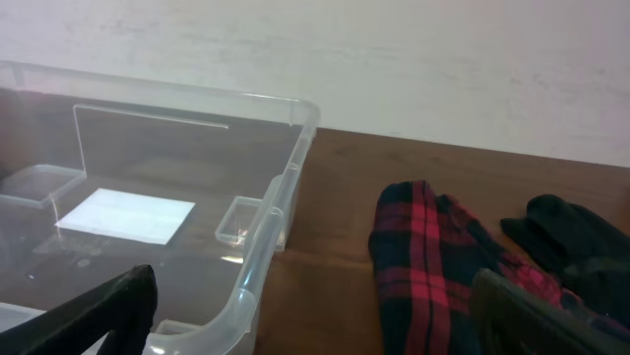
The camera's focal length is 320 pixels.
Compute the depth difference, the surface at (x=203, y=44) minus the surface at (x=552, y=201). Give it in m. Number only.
0.191
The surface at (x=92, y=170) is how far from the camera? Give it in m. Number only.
0.397
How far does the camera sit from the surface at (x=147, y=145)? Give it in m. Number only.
0.366
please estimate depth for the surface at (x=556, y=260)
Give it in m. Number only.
0.330
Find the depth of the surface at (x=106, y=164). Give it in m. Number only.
0.388
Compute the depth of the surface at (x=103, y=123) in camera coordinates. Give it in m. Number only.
0.364
